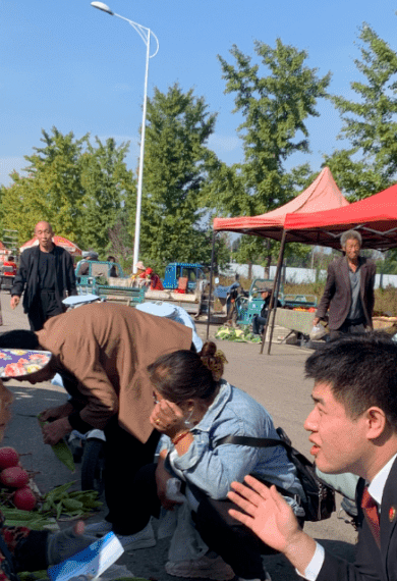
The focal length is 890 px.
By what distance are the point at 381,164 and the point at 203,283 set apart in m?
7.79

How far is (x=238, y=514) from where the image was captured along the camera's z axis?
321cm

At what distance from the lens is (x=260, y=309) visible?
2872 centimetres

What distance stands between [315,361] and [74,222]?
44.3 metres

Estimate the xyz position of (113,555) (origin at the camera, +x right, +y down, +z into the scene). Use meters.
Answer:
(-0.26, 0.81, 2.67)

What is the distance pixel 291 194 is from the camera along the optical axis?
3661 cm

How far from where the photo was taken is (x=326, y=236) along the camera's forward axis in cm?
2190

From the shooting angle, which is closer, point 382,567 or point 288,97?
point 382,567

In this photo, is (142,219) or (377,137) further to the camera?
(142,219)

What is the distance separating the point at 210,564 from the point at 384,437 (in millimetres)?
2609

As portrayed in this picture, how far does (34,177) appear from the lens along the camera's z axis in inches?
1934

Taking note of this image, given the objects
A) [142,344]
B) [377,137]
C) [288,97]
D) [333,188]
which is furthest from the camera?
[288,97]

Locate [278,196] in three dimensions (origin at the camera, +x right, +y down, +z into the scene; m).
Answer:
(3.21, -3.68, 36.51)

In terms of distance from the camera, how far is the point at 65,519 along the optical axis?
19.9ft

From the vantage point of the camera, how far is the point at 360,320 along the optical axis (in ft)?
41.4

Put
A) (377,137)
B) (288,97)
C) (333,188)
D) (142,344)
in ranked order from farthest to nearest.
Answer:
(288,97) → (377,137) → (333,188) → (142,344)

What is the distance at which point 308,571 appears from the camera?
3.11m

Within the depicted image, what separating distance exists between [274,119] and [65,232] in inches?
571

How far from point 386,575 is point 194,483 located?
1904mm

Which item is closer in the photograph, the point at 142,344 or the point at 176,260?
the point at 142,344

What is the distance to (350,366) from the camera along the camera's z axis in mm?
2795

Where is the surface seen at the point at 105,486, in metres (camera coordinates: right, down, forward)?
(-0.62, 1.30, 5.83)

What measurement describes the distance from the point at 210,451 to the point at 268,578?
85 centimetres
